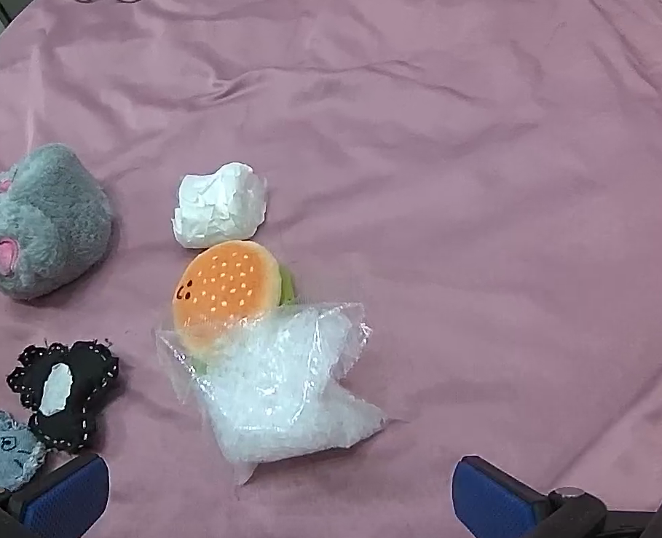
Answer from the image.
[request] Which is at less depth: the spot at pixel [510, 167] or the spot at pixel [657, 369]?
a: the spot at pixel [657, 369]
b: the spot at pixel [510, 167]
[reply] a
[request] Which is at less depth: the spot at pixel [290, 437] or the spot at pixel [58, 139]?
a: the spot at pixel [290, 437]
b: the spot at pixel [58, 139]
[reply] a
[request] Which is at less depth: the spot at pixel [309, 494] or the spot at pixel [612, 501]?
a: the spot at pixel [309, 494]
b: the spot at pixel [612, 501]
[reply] b
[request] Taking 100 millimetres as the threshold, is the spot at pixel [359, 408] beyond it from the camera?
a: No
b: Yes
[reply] b
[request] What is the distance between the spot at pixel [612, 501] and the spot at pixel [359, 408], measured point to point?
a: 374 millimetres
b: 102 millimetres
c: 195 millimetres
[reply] b
